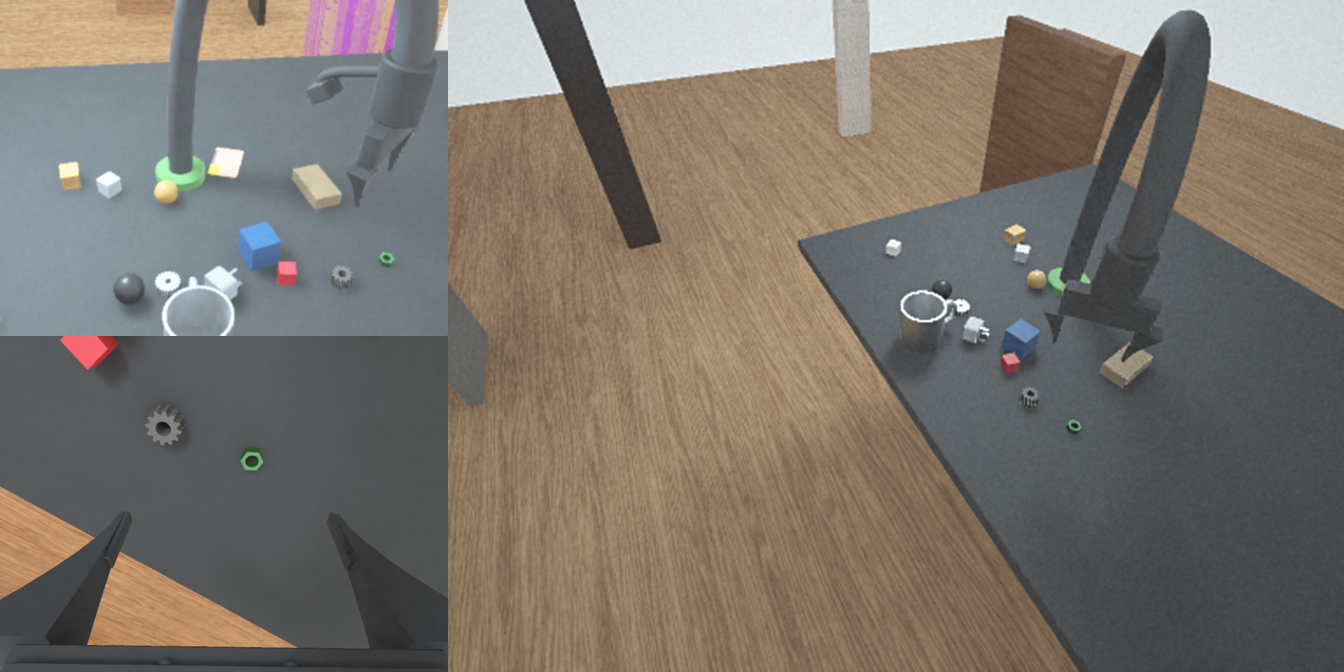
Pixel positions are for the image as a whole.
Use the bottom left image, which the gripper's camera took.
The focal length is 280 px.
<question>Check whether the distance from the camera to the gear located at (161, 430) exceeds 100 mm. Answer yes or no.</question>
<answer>yes</answer>
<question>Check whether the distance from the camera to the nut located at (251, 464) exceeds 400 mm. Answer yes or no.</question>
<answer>no</answer>
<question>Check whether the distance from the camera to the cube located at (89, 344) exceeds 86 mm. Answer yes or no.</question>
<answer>yes</answer>
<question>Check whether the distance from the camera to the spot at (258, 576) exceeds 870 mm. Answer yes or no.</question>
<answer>no</answer>
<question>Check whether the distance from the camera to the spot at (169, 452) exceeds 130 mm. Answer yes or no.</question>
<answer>yes</answer>
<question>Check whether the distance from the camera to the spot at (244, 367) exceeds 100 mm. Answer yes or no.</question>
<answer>yes</answer>
